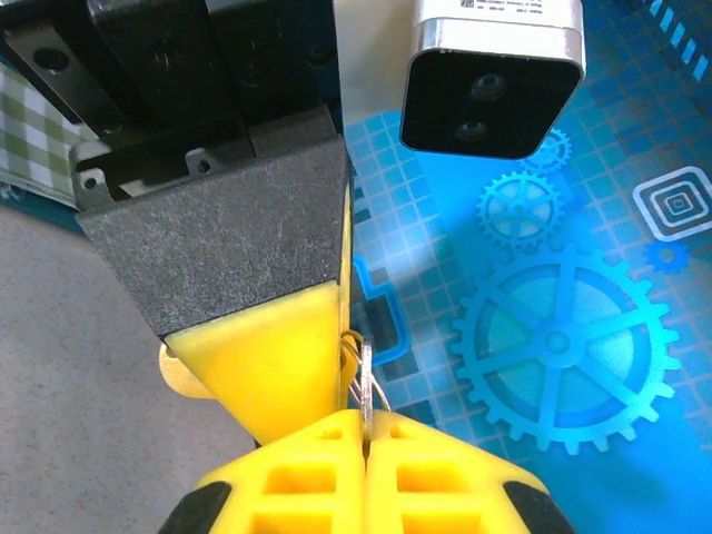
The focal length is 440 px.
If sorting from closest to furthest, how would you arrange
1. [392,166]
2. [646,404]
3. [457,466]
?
[457,466] < [646,404] < [392,166]

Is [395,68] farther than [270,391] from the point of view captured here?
Yes

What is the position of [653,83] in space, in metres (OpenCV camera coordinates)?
(0.446, -0.283, 0.649)

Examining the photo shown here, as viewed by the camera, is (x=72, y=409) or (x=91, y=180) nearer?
(x=91, y=180)

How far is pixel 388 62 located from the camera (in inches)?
4.91

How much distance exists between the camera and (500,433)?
0.603 metres

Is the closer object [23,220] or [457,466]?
[457,466]

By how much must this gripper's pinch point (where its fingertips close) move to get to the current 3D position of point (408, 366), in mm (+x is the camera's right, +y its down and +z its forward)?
(77, 110, 570)

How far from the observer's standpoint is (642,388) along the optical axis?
567 mm

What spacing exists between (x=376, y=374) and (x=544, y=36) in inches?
24.15

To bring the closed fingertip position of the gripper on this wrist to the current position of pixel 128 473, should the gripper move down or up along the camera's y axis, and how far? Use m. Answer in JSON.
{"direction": "down", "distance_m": 0.183}

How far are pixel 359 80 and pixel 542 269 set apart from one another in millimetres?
580

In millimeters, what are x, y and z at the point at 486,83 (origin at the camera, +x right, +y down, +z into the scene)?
(32, -46, 107)

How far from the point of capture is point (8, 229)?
439 mm

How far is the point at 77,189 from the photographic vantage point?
0.328ft

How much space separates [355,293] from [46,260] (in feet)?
1.376

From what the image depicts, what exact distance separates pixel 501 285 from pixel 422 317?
12.8 centimetres

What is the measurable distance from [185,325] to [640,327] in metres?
0.654

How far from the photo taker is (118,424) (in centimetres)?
47.5

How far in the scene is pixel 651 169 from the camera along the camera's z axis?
623mm

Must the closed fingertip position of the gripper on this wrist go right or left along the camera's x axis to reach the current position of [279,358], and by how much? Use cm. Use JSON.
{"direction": "left", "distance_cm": 1.7}

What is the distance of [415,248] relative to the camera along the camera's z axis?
2.312ft

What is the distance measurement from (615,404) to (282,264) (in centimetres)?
62.8

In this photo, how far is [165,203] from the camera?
9.1cm

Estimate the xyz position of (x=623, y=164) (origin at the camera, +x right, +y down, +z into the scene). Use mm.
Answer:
(393, -159, 637)

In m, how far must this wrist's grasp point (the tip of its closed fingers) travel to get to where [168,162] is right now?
0.080

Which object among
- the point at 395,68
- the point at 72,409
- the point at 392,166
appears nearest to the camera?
the point at 395,68
